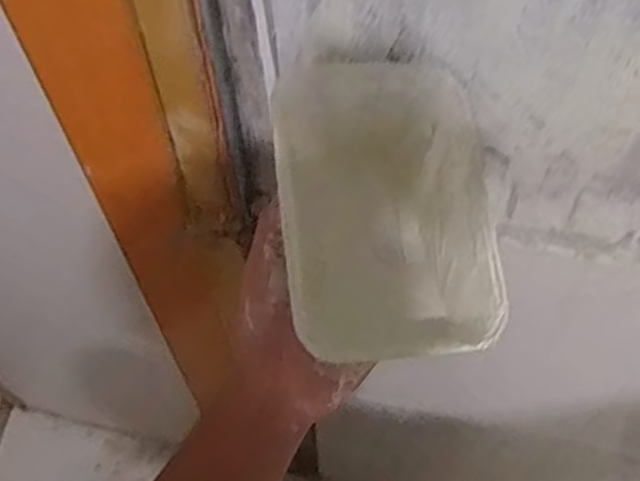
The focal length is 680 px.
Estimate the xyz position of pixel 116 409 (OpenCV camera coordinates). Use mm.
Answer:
(-495, 411, 1655)

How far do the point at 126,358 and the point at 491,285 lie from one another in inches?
55.45

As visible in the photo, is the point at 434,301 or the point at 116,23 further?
the point at 116,23

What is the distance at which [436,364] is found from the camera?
956 mm

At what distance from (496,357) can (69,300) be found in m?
1.041

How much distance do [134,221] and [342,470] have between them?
972 mm

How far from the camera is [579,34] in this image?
0.380 meters

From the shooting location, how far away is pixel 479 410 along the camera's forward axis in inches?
36.61

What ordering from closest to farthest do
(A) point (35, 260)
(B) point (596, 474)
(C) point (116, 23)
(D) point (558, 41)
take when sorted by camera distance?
(D) point (558, 41) → (C) point (116, 23) → (B) point (596, 474) → (A) point (35, 260)

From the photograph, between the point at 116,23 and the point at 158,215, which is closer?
the point at 116,23

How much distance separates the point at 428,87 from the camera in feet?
1.382

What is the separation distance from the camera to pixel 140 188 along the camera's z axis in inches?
23.91

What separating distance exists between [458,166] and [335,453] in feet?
3.760

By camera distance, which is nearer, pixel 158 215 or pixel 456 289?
pixel 456 289

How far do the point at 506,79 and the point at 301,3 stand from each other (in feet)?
0.442

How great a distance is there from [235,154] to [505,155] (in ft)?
0.697

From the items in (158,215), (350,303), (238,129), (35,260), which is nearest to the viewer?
(350,303)

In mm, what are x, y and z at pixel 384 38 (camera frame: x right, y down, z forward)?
(40, -125, 419)

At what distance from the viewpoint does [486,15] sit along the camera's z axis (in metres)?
0.386

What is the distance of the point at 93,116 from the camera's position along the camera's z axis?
55.6cm

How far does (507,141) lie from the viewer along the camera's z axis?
18.53 inches

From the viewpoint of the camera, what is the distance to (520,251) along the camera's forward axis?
2.909 feet

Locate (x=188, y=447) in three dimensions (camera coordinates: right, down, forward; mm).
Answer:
(-85, 134, 439)
